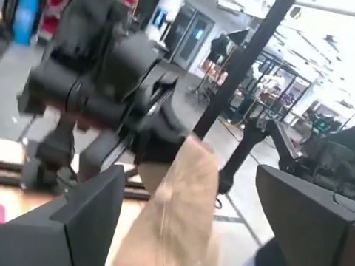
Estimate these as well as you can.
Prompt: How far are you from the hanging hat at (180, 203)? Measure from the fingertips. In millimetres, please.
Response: The gap is 96 mm.

